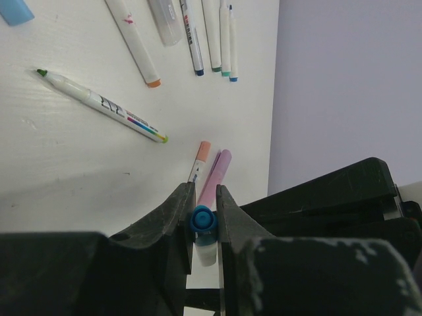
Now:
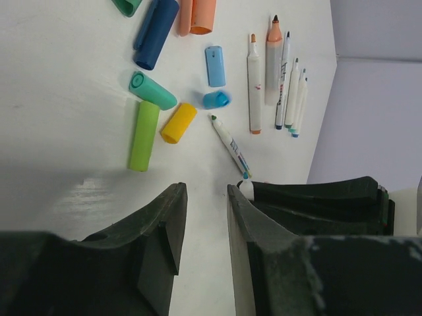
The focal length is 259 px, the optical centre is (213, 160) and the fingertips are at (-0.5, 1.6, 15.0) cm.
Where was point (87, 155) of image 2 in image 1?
out of view
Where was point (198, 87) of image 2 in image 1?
out of view
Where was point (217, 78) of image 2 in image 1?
[13, 9]
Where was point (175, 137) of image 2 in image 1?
out of view
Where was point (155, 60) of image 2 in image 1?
out of view
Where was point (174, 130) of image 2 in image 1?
out of view
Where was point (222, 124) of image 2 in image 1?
[67, 80]
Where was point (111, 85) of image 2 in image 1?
out of view
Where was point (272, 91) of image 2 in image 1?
[165, 25]
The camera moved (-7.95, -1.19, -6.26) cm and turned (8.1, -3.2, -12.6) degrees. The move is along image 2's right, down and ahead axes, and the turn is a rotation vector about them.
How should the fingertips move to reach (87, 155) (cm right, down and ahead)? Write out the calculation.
Same point in image 1: out of view, so can't triangulate
Depth by eye: about 13.2 cm
Right of the camera = (x - centre x) * depth / focal length = (87 - 213) * 13.2 / 259 = -6.4 cm
Down from the camera = (y - centre y) * depth / focal length = (155 - 160) * 13.2 / 259 = -0.3 cm
From the fingertips = (right, down, depth) - fingertips = (-6.4, -0.3, 13.2) - (-0.5, 1.6, 15.0) = (-5.9, -1.9, -1.8) cm
Would the fingertips close on that exact spot? no
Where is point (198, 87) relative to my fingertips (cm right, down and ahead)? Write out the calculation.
Same point in image 1: out of view, so can't triangulate
Depth by eye: about 20.0 cm
Right of the camera = (x - centre x) * depth / focal length = (198 - 213) * 20.0 / 259 = -1.2 cm
Down from the camera = (y - centre y) * depth / focal length = (87 - 160) * 20.0 / 259 = -5.6 cm
From the fingertips = (right, down, depth) - fingertips = (-1.2, -5.6, 20.0) - (-0.5, 1.6, 15.0) = (-0.7, -7.2, 5.0) cm
Would the fingertips close on that exact spot? no
